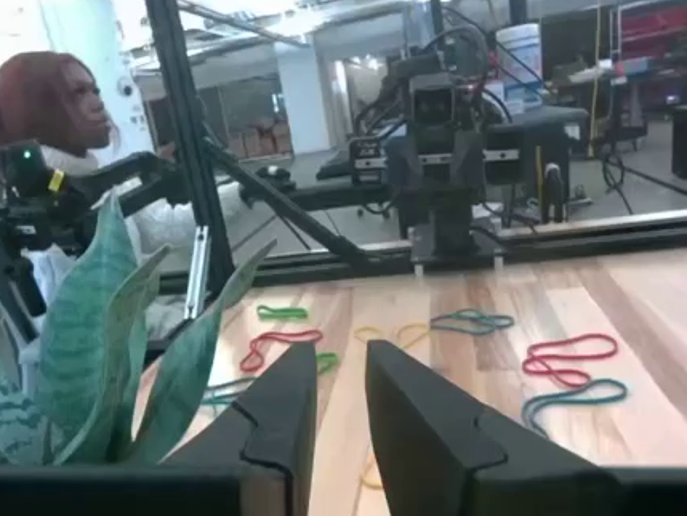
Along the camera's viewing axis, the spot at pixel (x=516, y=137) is 62.1 cm out.
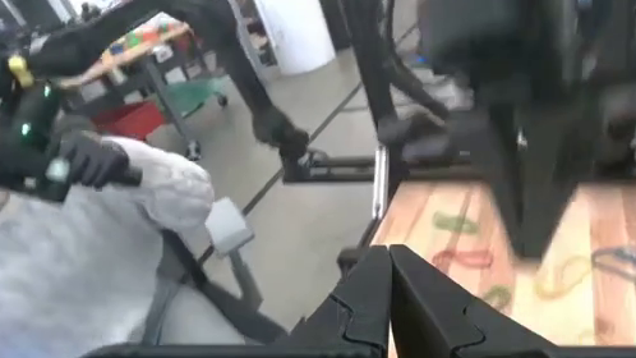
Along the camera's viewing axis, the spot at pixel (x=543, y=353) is 3.6 cm out.
